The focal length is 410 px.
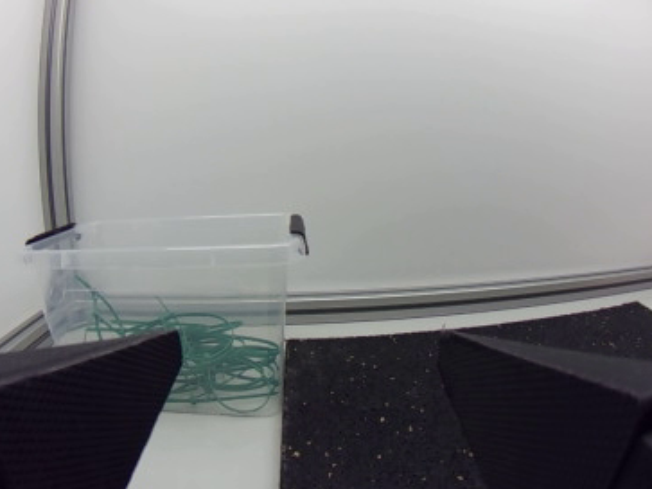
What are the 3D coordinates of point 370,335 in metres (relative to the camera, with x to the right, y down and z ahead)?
(0.059, 0.119, 0.523)

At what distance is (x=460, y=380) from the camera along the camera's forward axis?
0.095 metres

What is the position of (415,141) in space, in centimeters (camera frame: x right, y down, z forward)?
(14.1, -16.0, 61.2)

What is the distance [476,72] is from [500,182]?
18.6cm

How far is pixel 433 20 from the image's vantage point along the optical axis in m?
0.571

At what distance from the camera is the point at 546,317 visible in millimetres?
548

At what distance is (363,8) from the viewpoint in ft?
1.834

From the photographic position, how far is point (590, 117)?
0.625m

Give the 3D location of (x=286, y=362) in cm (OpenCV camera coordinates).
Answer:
(-4.5, 13.7, 45.8)

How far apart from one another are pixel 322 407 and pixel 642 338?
456mm

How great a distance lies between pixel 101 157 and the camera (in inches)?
22.64

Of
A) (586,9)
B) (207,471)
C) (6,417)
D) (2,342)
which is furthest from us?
(586,9)

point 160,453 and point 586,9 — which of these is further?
point 586,9

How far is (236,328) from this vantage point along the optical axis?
1.122 ft

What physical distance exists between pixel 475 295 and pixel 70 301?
0.566 m

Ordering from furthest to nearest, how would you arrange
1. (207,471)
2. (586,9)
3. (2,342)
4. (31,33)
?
(586,9)
(31,33)
(2,342)
(207,471)

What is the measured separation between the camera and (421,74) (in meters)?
0.589

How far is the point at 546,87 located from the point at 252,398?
67.1cm

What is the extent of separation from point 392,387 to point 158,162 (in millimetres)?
466

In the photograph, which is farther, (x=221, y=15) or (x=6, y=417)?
(x=221, y=15)

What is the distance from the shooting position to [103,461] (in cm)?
6.4

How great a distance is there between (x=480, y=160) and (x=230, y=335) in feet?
1.607

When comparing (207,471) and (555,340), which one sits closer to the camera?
(207,471)
